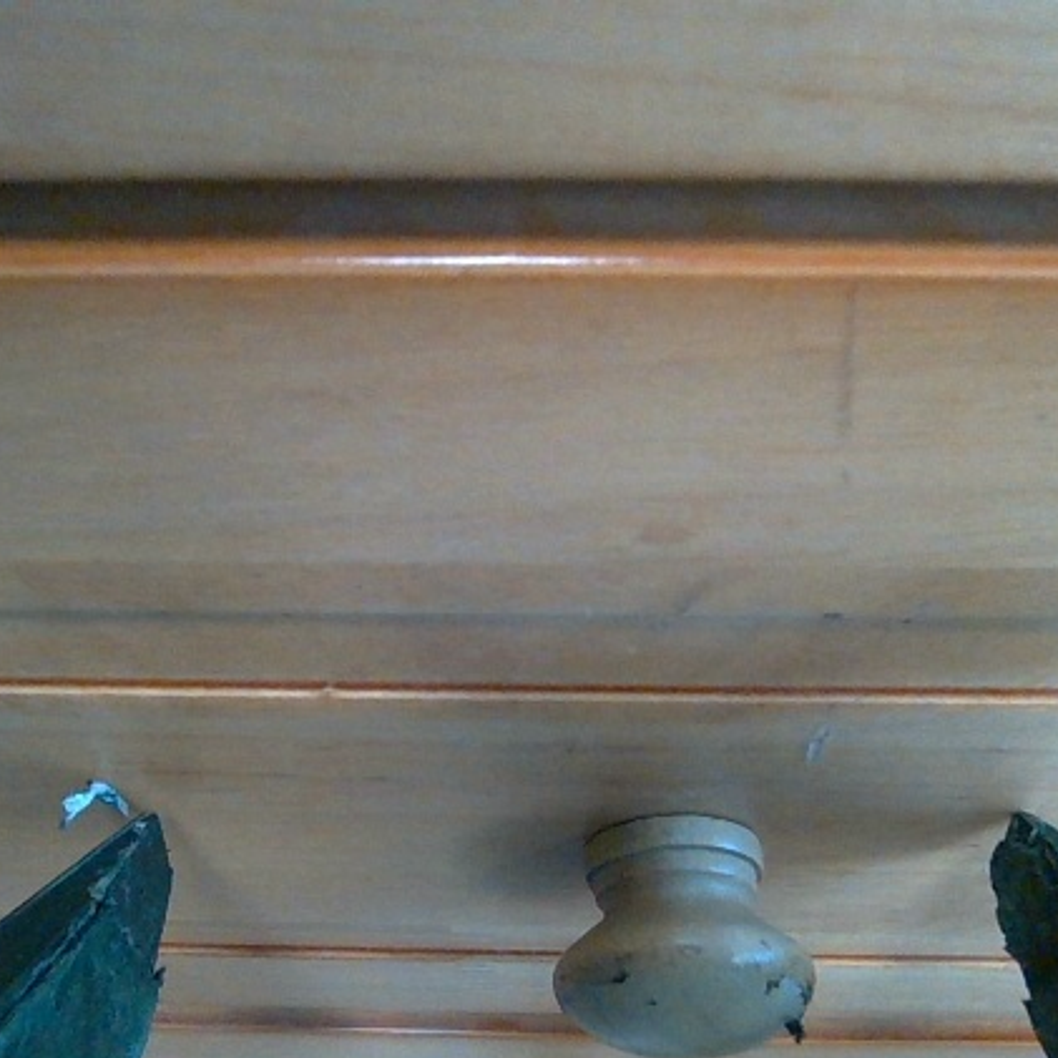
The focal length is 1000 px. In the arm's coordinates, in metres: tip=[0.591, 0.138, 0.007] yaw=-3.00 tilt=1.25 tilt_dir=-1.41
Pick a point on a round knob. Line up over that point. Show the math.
Round knob: pixel (682, 933)
Where the gripper would land: (564, 839)
Error right in the picture ~ 0.011 m
Error up in the picture ~ -0.011 m
Picture right, in the arm's axes = (cos(yaw), sin(yaw)) = (cos(-3.00), sin(-3.00)) = (-0.990, -0.141)
Picture up, in the arm's axes = (-sin(yaw), cos(yaw)) = (0.141, -0.990)
Move = error right * picture right + error up * picture up = 0.011 * (-0.990, -0.141) + (-0.011) * (0.141, -0.990) = (-0.012, 0.009) m
Goal = tip + move = (0.591, 0.138) + (-0.012, 0.009) = (0.579, 0.147) m
Distance to move = sqrt((-0.012)**2 + 0.009**2) = 0.015 m
Already lined up (within 0.02 m)? 0.015 < 0.02, so yes
